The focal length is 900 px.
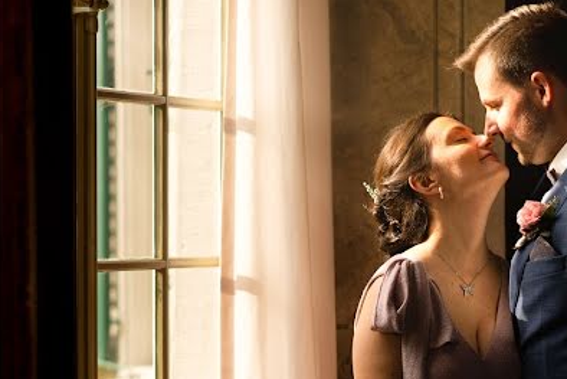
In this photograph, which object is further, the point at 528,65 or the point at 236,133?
the point at 236,133

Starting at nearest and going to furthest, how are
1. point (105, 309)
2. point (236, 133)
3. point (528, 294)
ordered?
point (528, 294) < point (236, 133) < point (105, 309)

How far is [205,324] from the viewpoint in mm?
2474

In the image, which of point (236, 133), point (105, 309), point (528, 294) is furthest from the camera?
point (105, 309)

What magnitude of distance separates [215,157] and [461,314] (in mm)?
926

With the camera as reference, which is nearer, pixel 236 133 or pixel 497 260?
pixel 497 260

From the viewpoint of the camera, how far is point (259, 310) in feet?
7.76

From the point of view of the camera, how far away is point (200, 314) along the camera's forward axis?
2.47 m

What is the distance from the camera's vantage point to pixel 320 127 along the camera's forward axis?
2506 millimetres

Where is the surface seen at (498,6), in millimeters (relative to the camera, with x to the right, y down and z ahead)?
(588, -496, 2523)

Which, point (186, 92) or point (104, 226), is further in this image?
point (104, 226)

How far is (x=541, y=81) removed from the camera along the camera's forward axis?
6.60 ft

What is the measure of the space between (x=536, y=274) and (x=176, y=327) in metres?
1.02

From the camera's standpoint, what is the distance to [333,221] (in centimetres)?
259

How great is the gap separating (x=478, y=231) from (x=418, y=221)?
0.43 ft

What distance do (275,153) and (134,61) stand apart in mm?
457

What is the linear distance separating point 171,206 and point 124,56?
0.42 m

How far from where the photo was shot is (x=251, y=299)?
2.37m

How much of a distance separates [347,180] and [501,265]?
0.75 m

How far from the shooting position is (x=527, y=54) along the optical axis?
203 cm

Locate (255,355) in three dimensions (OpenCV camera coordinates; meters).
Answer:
(-0.07, 0.44, 2.35)

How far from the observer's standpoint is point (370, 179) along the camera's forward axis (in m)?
2.59

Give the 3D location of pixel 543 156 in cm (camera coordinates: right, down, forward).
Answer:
(57, -7, 200)
